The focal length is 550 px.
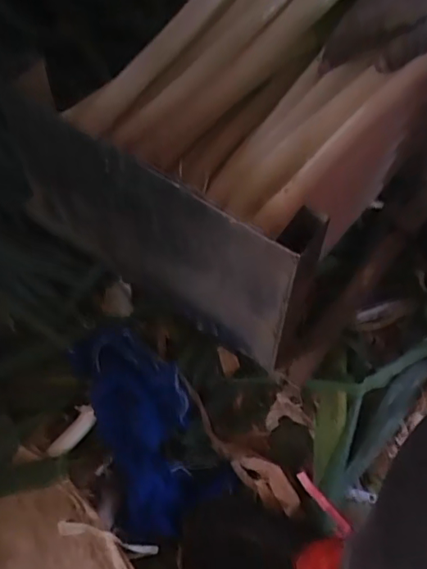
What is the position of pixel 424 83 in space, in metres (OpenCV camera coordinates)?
(0.183, -0.175, 0.493)

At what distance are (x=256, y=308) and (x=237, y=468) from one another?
27.4cm

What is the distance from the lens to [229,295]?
1.420ft

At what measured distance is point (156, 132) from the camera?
1.699ft

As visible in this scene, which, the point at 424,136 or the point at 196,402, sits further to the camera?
the point at 196,402

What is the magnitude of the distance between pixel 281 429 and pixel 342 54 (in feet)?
1.35

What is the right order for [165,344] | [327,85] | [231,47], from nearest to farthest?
[327,85], [231,47], [165,344]

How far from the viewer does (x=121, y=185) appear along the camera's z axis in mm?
415

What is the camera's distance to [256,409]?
673mm

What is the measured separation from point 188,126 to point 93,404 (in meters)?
0.32

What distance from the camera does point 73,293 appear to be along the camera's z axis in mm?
656

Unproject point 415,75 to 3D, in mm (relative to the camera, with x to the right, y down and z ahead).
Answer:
(174, -181, 490)

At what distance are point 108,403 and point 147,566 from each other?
0.17 meters

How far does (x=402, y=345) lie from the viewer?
718mm

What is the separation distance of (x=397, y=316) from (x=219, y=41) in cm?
41.1

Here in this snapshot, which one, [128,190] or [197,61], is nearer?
[128,190]

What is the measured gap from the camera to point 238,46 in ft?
1.88

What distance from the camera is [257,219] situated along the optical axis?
411 mm

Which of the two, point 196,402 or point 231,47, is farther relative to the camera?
point 196,402

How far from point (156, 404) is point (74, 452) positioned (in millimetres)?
106

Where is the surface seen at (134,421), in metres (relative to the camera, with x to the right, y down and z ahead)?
(-0.091, 0.155, 0.623)

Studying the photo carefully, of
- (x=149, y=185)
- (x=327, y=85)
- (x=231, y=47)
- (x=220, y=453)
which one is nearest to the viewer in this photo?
(x=149, y=185)

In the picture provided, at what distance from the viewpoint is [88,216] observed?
1.619 feet
